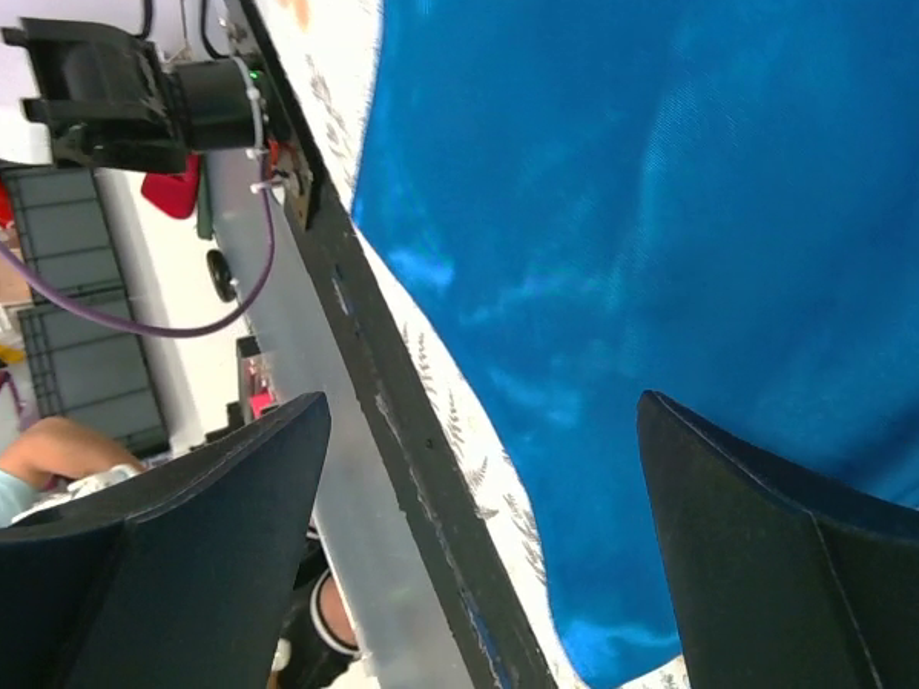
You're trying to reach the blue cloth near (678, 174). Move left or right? Hmm, right.
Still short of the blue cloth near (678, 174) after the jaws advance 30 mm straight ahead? yes
